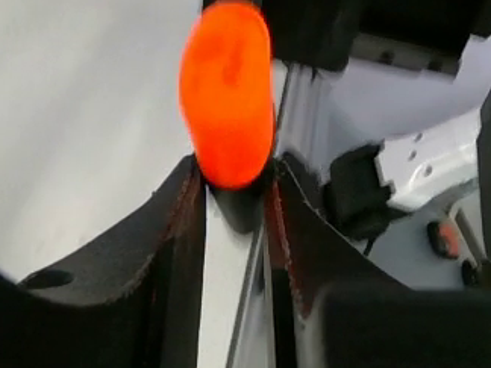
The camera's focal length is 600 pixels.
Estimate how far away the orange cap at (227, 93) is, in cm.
11.2
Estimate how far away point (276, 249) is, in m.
0.092
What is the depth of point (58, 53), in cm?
52.7
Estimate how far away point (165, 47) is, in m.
0.654
